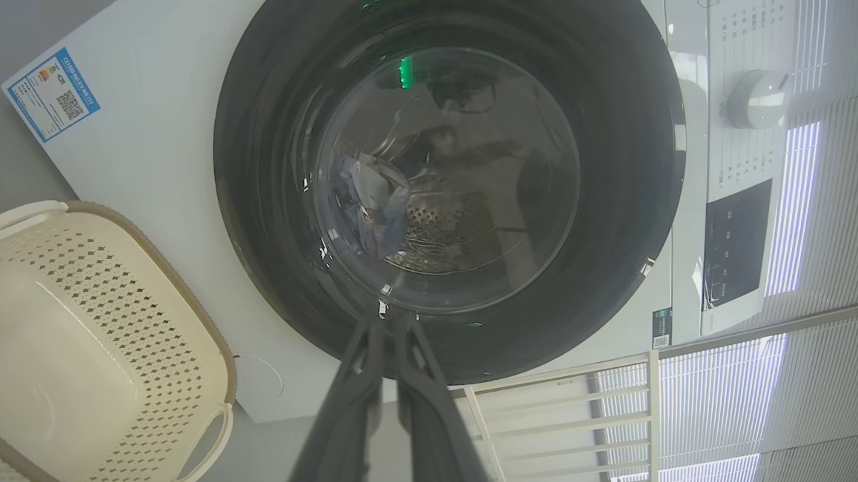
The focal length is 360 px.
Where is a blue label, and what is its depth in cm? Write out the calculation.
Position in the image: (54, 93)
Edges: (34, 68), (70, 127)
Size in pixels = sqrt((70 - 34)^2 + (127 - 68)^2) = 69 px
Real size ≈ 6.7 cm
Depth = focal length * real size / size in pixels = 360 * 6.7 / 69 = 35.0 cm
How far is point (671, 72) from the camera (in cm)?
28.7
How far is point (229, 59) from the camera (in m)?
0.338
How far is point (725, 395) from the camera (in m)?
1.319
